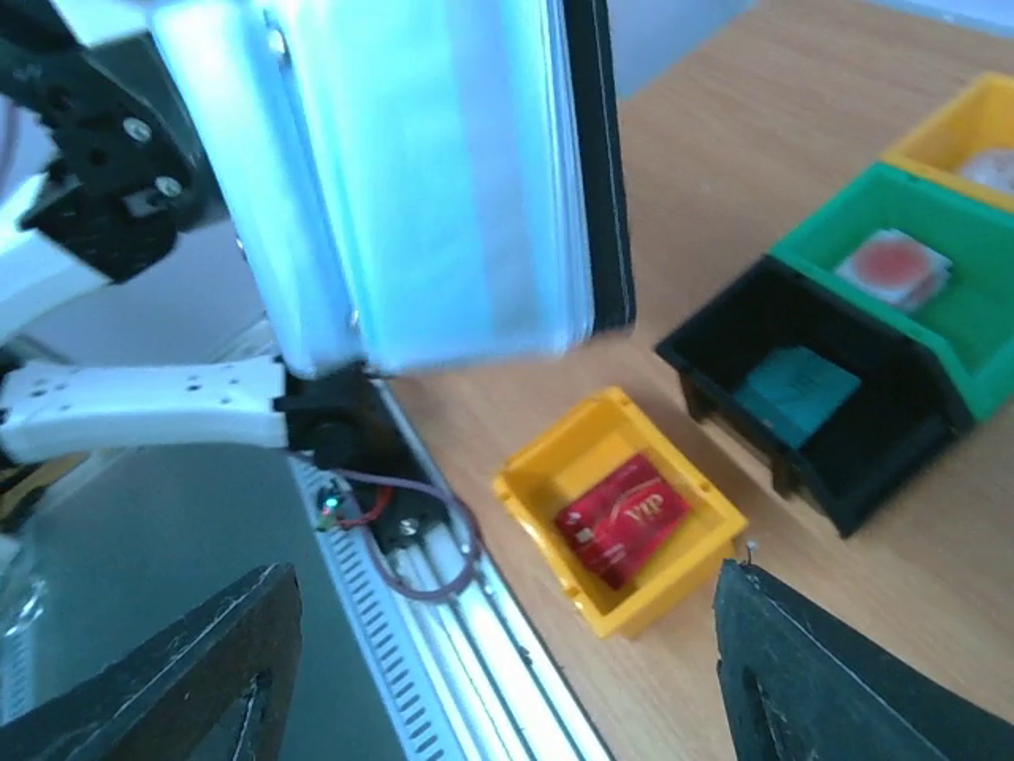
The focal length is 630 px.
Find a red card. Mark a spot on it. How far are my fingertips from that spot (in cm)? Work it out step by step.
Where the fingertips would meet: pixel (506, 597), depth ≈ 9.5 cm
Red card: pixel (621, 522), depth ≈ 48.2 cm
Ahead = object depth - fingertip depth = 48.2 - 9.5 = 38.7 cm
Right of the fingertips ≈ 9.2 cm
Down from the fingertips ≈ 7.9 cm
Total distance = √(ahead² + right² + down²) = √(38.7² + 9.2² + 7.9²) = 40.6 cm
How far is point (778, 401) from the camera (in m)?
0.485
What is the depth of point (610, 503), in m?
0.495
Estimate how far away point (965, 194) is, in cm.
44.9
